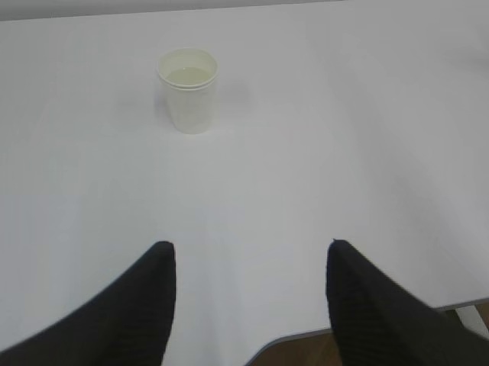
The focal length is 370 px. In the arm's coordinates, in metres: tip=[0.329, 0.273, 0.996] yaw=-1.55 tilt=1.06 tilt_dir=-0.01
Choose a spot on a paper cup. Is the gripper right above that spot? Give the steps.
Paper cup: pixel (189, 101)
Where the gripper would land: below the picture
Error right in the picture ≈ -0.057 m
Error up in the picture ≈ 0.281 m
Picture right, in the arm's axes = (cos(yaw), sin(yaw)) = (cos(-1.55), sin(-1.55)) = (0.021, -1.000)
Picture up, in the arm's axes = (-sin(yaw), cos(yaw)) = (1.000, 0.021)
Move = error right * picture right + error up * picture up = -0.057 * (0.021, -1.000) + 0.281 * (1.000, 0.021) = (0.280, 0.063) m
Goal = tip + move = (0.329, 0.273) + (0.280, 0.063) = (0.609, 0.336) m
Length of the move = sqrt(0.280^2 + 0.063^2) = 0.287 m
Lined up (within 0.02 m)? 0.287 >= 0.02, so no
